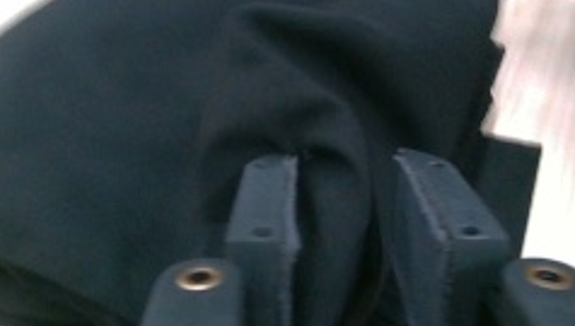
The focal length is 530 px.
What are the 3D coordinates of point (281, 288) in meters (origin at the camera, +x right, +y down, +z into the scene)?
(-0.001, 0.019, 0.079)

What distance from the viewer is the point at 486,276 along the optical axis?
0.073 m

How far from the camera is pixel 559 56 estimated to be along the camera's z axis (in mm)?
347

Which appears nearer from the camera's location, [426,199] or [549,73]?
[426,199]

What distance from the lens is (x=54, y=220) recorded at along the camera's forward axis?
15.0cm

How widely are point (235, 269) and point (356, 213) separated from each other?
0.047 meters

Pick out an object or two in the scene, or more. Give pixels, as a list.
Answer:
- black cloth (85, 114)

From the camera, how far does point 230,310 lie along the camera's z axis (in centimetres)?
6.5

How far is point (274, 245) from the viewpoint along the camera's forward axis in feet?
0.254

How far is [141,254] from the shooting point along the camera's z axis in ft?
0.509

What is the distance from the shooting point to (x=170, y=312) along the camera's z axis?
6.5cm

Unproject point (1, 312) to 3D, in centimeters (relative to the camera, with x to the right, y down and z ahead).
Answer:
(-9.8, 5.1, 18.0)

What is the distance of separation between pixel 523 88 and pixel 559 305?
0.287 m

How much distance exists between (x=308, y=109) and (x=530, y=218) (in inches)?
6.80

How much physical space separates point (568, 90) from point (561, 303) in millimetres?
306

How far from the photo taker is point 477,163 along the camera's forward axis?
27.0 centimetres

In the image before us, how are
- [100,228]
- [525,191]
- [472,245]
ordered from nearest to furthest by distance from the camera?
1. [472,245]
2. [100,228]
3. [525,191]

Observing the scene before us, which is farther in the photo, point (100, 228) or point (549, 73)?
point (549, 73)
